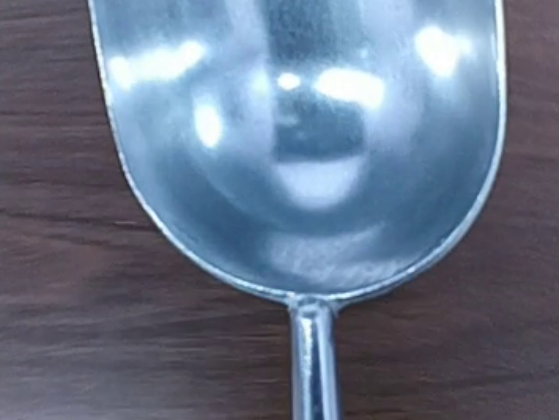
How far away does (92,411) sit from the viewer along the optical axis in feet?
0.524

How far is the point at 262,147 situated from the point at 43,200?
0.109m

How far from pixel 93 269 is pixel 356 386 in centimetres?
9.2

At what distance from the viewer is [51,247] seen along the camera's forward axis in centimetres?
16.9

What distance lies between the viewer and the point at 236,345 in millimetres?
163

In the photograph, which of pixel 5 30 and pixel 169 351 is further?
pixel 5 30

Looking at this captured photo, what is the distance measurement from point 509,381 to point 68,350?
14.5 cm

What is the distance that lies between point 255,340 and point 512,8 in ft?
0.504

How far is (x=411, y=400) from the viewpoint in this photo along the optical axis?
0.159 meters

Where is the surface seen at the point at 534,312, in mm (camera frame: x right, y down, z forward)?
(85, 35, 162)

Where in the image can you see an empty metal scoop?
[293, 40]

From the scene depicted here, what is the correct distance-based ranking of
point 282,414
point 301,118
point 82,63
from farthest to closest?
point 82,63 → point 282,414 → point 301,118

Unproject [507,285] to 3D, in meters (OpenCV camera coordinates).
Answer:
(0.075, 0.025, 0.164)

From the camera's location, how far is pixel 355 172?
0.313 ft

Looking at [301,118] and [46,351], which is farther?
[46,351]

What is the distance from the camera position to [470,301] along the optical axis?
0.536 feet

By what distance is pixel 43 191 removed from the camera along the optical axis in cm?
17.3

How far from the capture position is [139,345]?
0.163 m
